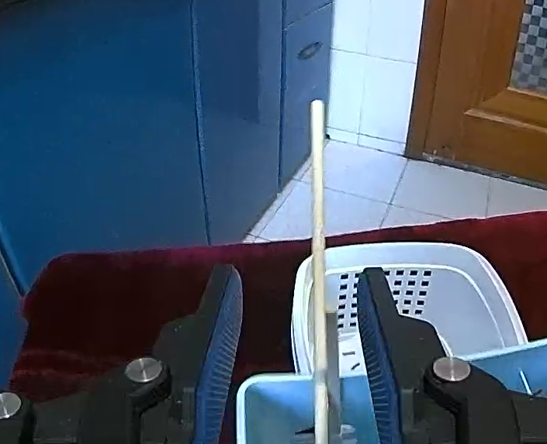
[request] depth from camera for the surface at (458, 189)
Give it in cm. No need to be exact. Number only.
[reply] 148
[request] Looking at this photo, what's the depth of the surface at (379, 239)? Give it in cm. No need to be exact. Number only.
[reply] 45
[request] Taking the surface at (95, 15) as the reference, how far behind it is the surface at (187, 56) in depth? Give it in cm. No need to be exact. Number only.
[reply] 23
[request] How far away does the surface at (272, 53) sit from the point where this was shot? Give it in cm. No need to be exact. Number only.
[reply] 111
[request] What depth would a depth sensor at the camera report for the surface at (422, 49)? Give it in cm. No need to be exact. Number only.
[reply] 139
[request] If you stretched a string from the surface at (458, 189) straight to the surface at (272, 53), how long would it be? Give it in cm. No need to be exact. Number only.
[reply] 78
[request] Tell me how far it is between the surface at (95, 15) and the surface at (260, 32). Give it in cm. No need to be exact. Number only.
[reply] 53
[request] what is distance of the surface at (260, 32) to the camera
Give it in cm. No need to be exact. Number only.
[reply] 102
